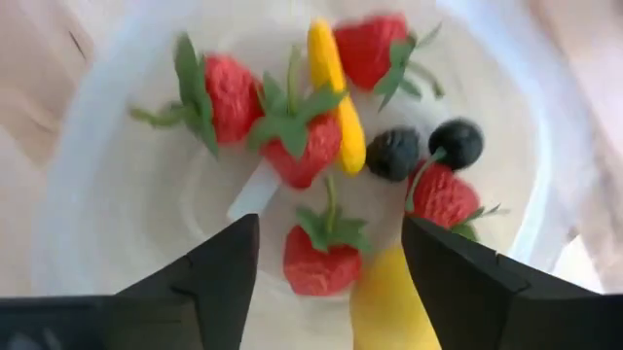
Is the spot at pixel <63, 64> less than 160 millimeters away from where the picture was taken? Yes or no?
yes
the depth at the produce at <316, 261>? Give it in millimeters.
125
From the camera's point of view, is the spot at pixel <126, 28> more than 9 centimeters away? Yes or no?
yes
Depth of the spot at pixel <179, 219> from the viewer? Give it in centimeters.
13.1
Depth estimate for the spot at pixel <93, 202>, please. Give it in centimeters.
12.3
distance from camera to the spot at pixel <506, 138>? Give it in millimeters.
175
